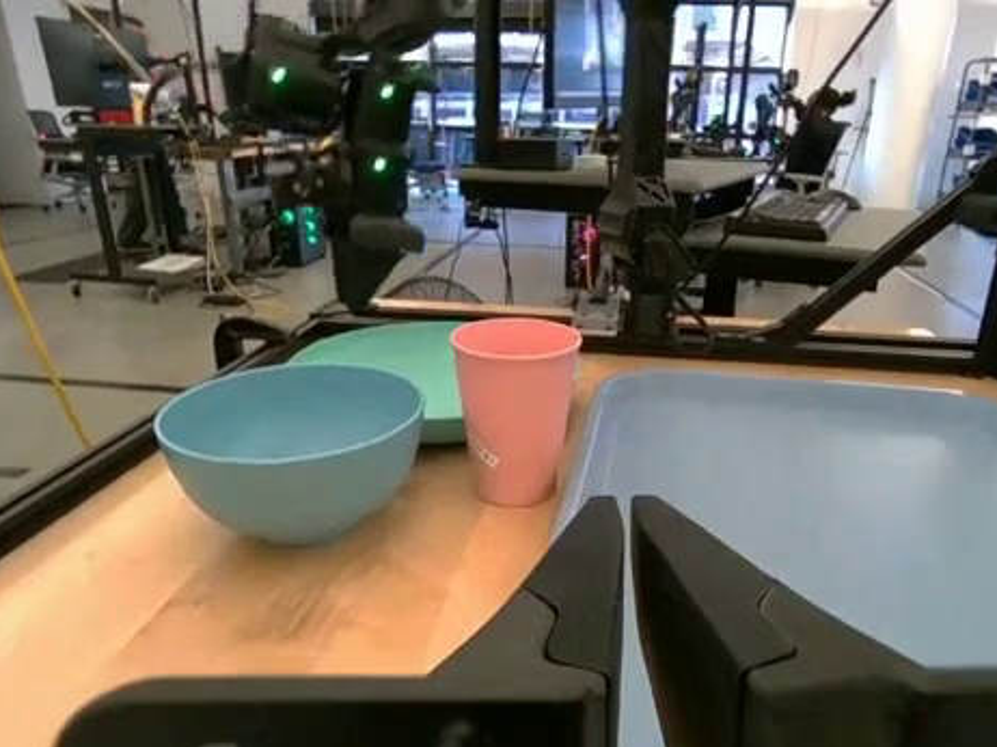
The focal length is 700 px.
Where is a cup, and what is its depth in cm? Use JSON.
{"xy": [508, 385], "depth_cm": 42.4}
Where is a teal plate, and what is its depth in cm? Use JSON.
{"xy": [406, 348], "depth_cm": 68.8}
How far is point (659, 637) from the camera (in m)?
0.087
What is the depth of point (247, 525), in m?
0.379
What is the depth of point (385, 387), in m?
0.463
